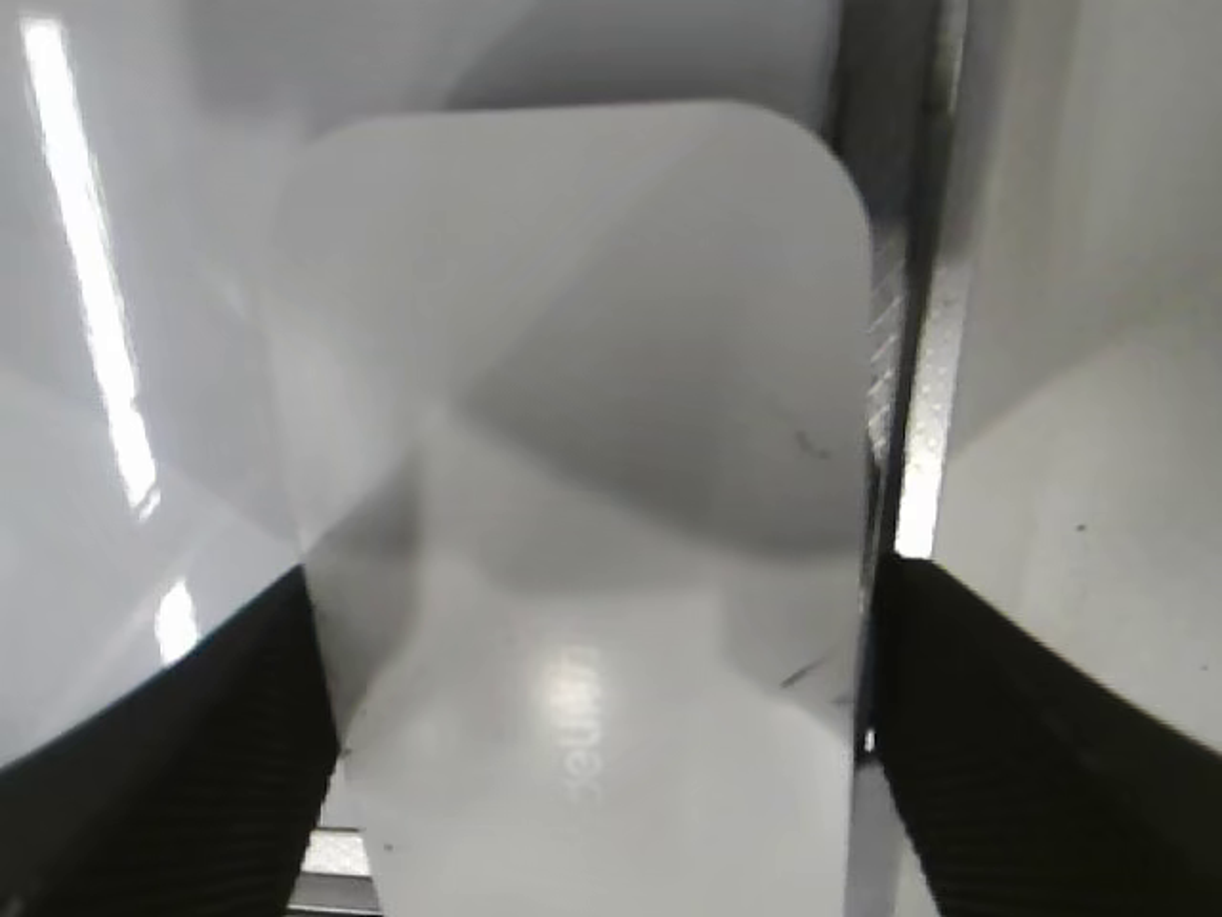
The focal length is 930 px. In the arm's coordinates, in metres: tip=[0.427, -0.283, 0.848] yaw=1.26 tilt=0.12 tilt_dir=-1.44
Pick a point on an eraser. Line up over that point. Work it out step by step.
Eraser: at (575, 518)
Where the gripper would land: (606, 620)
Offset right in the picture ≈ -0.002 m
Offset up in the picture ≈ 0.022 m
Picture right, in the arm's axes = (cos(yaw), sin(yaw)) = (cos(1.26), sin(1.26)) = (0.306, 0.952)
Picture up, in the arm's axes = (-sin(yaw), cos(yaw)) = (-0.952, 0.306)
Move = offset right × picture right + offset up × picture up = -0.002 × (0.306, 0.952) + 0.022 × (-0.952, 0.306) = (-0.022, 0.005) m
Target = tip + move = (0.427, -0.283) + (-0.022, 0.005) = (0.405, -0.278) m
Length of the move = √((-0.022)² + 0.005²) = 0.023 m
Lined up before the move (within 0.02 m)? 0.023 ≥ 0.02, so no
